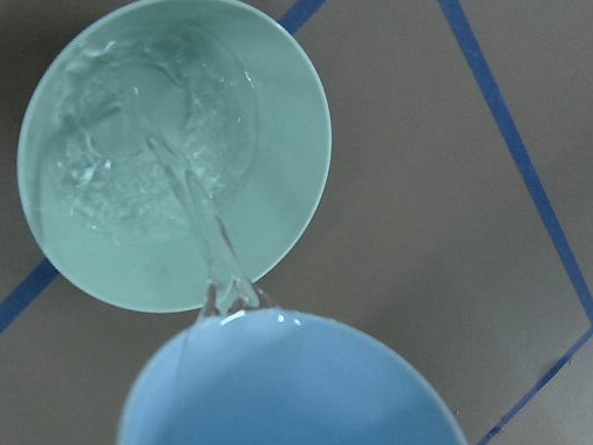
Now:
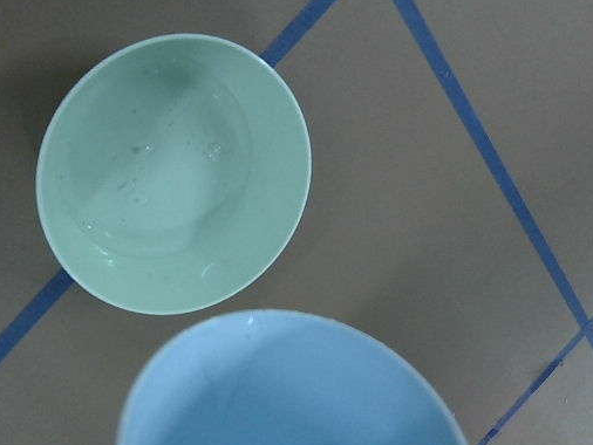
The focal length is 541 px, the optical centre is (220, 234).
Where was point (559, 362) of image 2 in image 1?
[567, 360]
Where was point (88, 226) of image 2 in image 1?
[77, 210]
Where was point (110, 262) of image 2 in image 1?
[101, 251]
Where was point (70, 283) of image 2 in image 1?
[56, 275]
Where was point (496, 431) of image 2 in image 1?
[498, 429]
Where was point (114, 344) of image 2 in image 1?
[103, 339]
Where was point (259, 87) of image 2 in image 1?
[275, 58]
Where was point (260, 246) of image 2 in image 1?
[268, 237]
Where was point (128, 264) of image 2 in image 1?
[121, 253]
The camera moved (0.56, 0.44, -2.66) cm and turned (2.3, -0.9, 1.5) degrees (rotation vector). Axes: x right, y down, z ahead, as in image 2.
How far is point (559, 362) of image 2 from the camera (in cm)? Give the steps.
In image 1: (567, 360)
Lens distortion: small
Without the rotation = (567, 360) rotated by (-2.3, 0.9, -1.5) degrees = (586, 375)
Parallax in x = 586 - 559 = 27 px
Pixels from centre = 586 - 220 = 366 px
Depth = (focal length * move right - pixels from centre * move ahead) / parallax = (541 * 0.56 - 366 * (-2.66)) / 27 = (302.96 - (-973.56)) / 27 = 1276.52 / 27 = 47.3 cm
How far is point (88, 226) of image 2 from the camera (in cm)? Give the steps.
In image 1: (77, 210)
Lens distortion: small
Without the rotation = (77, 210) rotated by (-2.3, 0.9, -1.5) degrees = (86, 235)
Parallax in y = 235 - 226 = 9 px, too small to triangulate
Depth by eye ~ 25.6 cm
